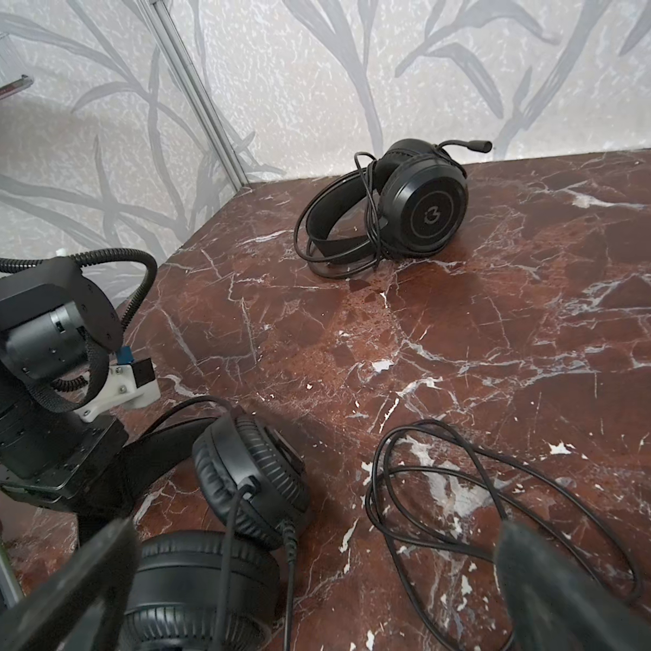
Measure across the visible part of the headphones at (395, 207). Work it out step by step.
Physical size ≈ 12.9 cm
Opposite edges: (382, 156), (408, 256)
Size in the image = √((408 - 382)² + (256 - 156)²) = 103 px
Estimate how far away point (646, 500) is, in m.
0.224
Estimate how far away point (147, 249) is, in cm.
79.3
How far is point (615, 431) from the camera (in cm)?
25.4
